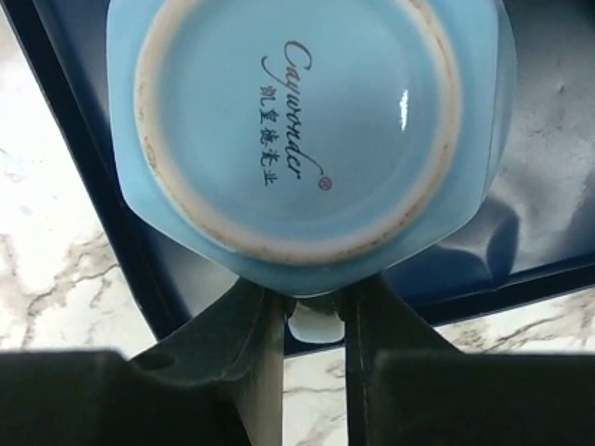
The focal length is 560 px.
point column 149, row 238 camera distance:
21.6 centimeters
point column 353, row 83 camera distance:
7.9 centimeters
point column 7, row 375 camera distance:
3.6 centimeters
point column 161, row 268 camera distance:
22.1 centimeters
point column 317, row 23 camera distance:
7.6 centimeters
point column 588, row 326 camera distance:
21.2 centimeters
